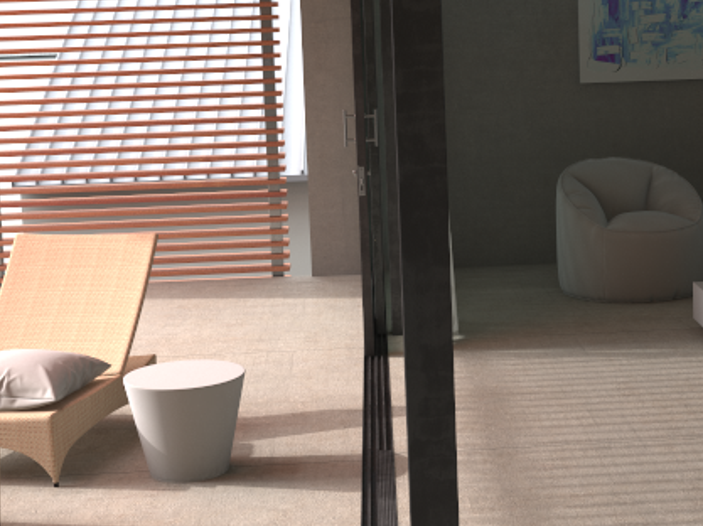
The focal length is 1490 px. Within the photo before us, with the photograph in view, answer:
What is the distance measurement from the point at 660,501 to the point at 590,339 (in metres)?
2.59

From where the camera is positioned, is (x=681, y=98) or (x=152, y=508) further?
(x=681, y=98)

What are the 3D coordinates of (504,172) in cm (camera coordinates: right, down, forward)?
(105, -61, 1008)

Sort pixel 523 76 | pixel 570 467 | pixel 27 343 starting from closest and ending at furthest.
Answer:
pixel 570 467, pixel 27 343, pixel 523 76

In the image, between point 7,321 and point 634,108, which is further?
point 634,108

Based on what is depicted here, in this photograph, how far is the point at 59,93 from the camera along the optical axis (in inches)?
566

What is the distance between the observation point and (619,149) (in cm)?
1005

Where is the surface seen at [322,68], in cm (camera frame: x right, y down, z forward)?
(-19, -131, 997)

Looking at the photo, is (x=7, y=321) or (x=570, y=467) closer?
(x=570, y=467)

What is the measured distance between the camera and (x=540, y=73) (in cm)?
996

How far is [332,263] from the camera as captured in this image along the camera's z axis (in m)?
10.2

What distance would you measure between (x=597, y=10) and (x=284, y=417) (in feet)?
14.3

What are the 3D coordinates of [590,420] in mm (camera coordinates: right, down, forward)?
(1027, 674, 6383)

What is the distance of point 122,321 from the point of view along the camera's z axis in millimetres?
6644

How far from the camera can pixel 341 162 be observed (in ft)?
33.1

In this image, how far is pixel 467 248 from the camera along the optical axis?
10171 mm

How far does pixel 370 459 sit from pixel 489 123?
14.6 feet

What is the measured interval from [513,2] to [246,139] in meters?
4.19

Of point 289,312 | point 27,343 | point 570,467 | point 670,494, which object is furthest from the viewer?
point 289,312

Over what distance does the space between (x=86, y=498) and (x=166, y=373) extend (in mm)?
569

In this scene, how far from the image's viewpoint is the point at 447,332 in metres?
3.72

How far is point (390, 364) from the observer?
7.55 m

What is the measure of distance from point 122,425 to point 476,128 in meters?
4.08
